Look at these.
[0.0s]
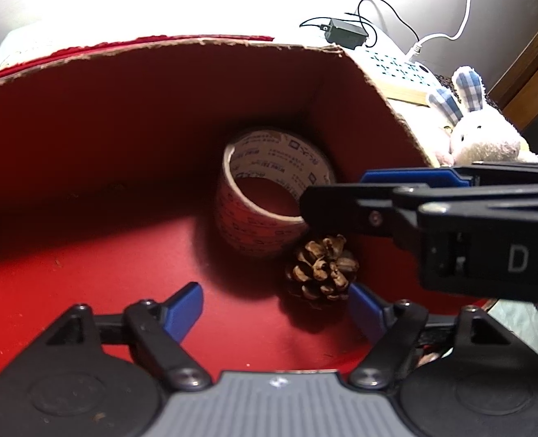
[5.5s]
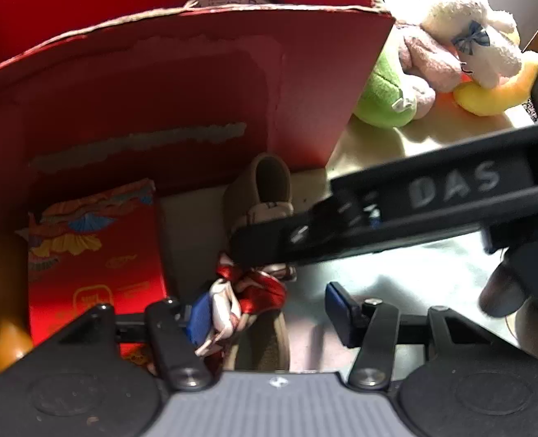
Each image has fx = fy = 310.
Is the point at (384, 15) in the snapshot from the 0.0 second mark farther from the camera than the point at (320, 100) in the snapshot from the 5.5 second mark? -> Yes
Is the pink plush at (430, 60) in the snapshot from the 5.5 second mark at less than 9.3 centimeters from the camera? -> No
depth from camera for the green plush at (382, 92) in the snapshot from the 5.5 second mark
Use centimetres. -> 18.2
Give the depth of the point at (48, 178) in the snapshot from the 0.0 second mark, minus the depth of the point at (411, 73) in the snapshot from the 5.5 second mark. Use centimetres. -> -5.8
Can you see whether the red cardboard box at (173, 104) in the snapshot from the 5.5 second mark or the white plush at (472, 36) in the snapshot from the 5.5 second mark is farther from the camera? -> white plush
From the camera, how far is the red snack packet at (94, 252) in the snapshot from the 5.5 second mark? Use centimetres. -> 11.6
